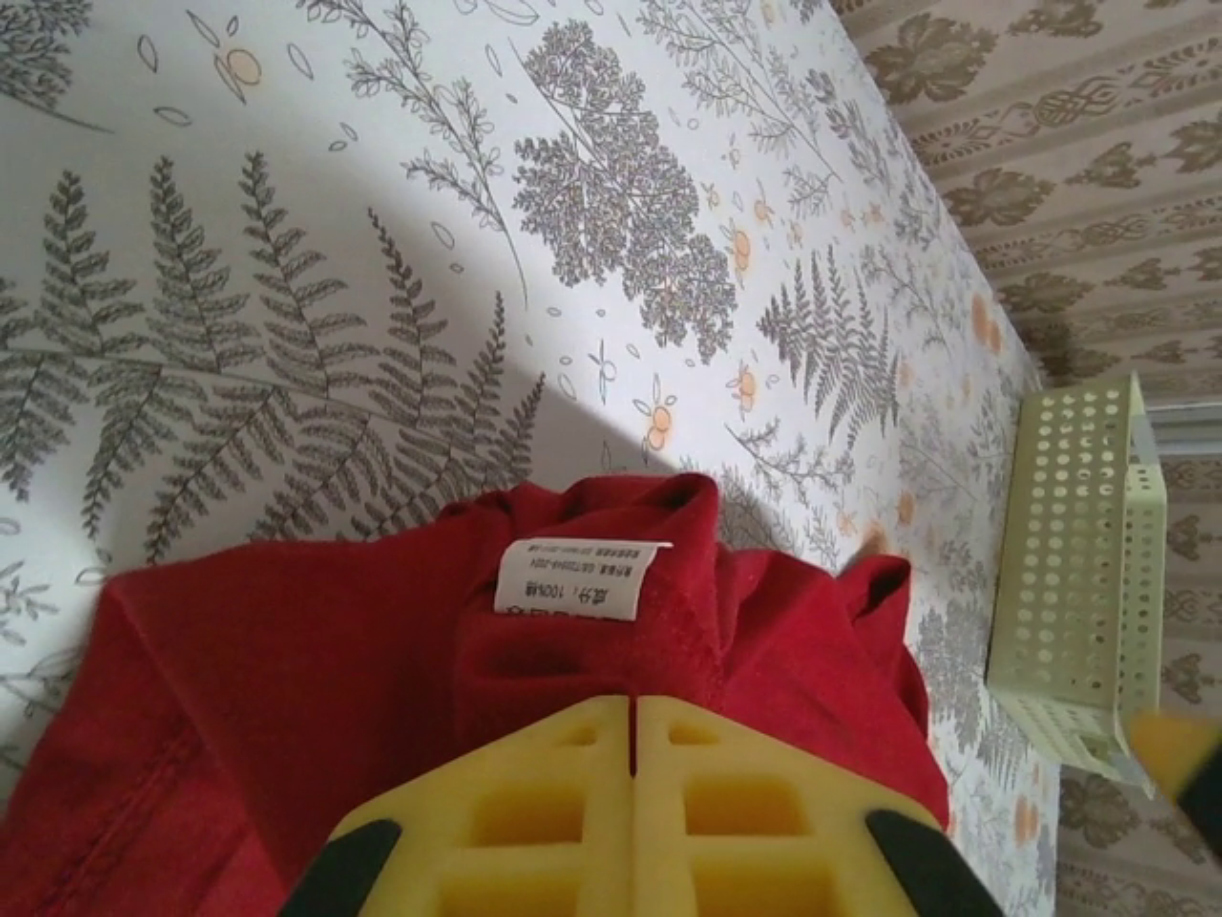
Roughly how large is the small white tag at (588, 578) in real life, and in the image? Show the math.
Real size ≈ 2.3 cm
Opposite edges: (498, 575), (643, 580)
Apparent size = √((643 − 498)² + (580 − 575)²) = 145 px
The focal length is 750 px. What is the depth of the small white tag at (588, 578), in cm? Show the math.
Depth = focal length × real size / apparent size = 750 × 2.3 / 145 = 11.9 cm
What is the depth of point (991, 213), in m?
0.55
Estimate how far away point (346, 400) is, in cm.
18.1
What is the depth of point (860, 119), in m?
0.41
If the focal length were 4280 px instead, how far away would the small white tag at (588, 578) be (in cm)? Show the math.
Depth = focal length × real size / apparent size = 4280 × 2.3 / 145 = 67.9 cm
